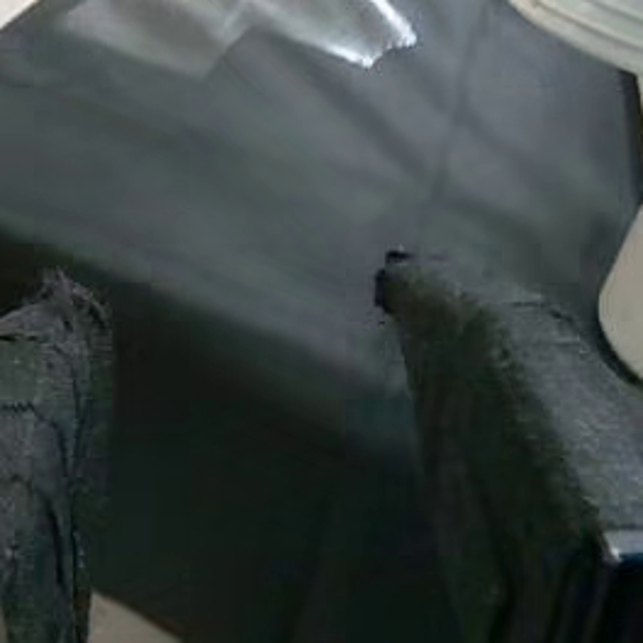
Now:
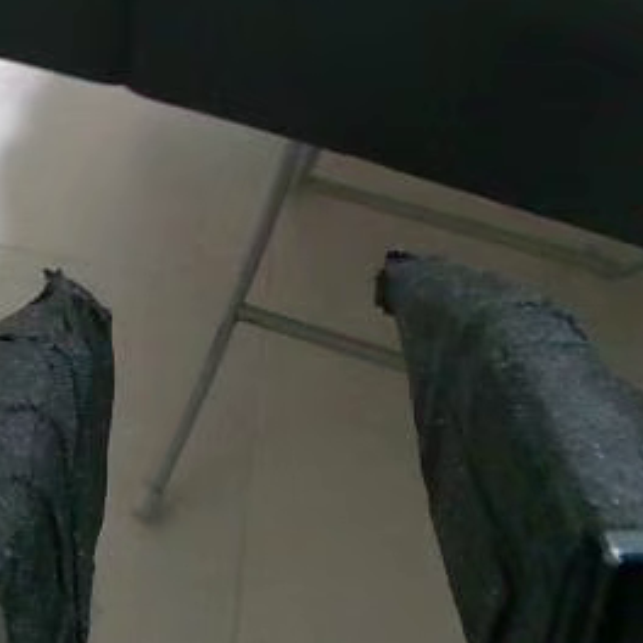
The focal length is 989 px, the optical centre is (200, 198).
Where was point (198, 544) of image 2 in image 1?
out of view
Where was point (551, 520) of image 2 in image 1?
on the gripper
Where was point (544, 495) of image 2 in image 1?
on the gripper
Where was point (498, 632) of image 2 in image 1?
on the gripper
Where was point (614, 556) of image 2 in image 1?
on the gripper
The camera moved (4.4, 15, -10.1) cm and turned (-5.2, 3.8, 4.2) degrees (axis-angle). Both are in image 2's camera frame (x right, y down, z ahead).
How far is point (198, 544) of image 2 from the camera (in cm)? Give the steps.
Same point in image 1: out of view, so can't triangulate
Estimated depth ≈ 84.5 cm
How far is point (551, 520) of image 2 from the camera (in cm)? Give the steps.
Same point in image 1: it moves with the camera, so can't triangulate
Estimated depth ≈ 6.5 cm
